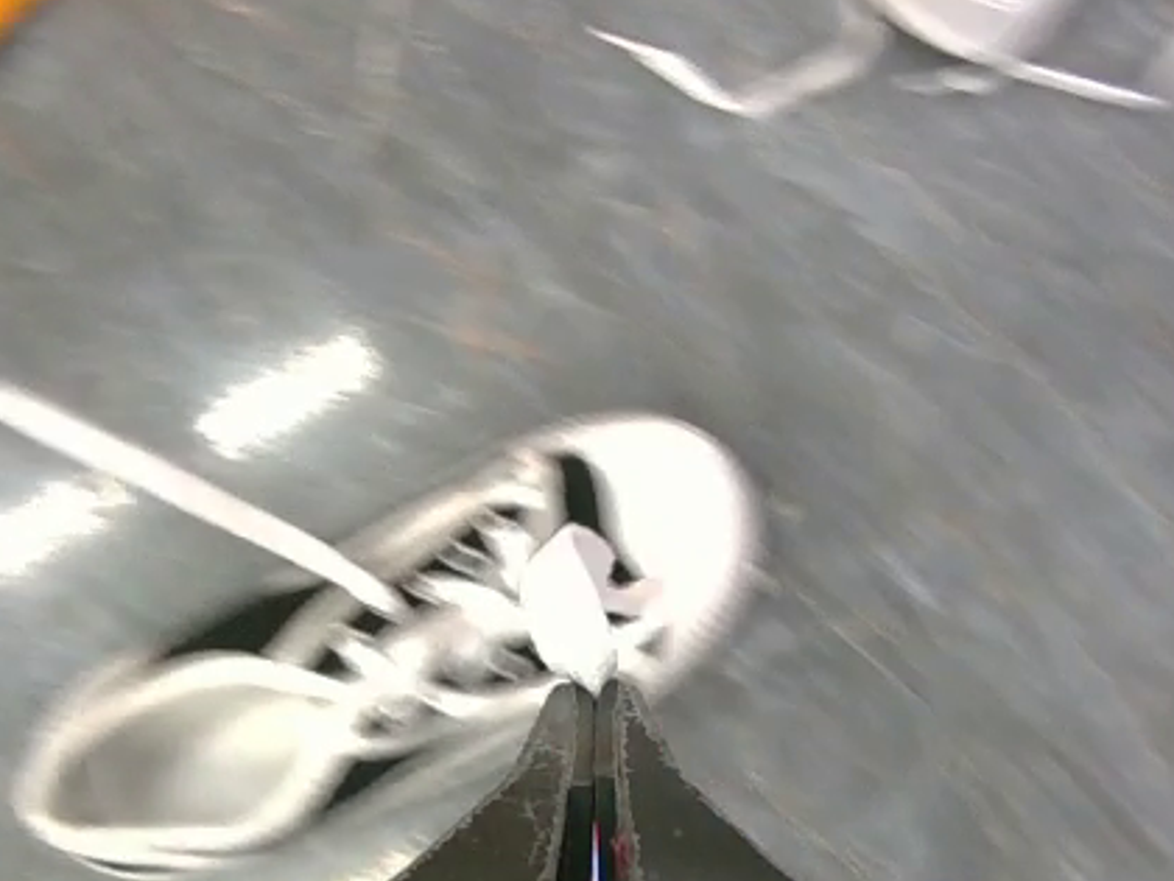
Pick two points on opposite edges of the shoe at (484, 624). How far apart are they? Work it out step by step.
Actual size ≈ 23.4 cm
Edges: (68, 852), (748, 481)
Size in the image = √((748 - 68)² + (852 - 481)²) = 775 px
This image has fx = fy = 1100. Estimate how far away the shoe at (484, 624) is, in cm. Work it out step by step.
Depth = focal length × actual size / size in the image = 1100 × 23.4 / 775 = 33.2 cm
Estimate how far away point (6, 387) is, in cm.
38.3
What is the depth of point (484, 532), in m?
0.342
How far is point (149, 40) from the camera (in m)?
0.390
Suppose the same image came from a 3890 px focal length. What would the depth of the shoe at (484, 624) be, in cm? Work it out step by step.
Depth = focal length × actual size / size in the image = 3890 × 23.4 / 775 = 117.5 cm
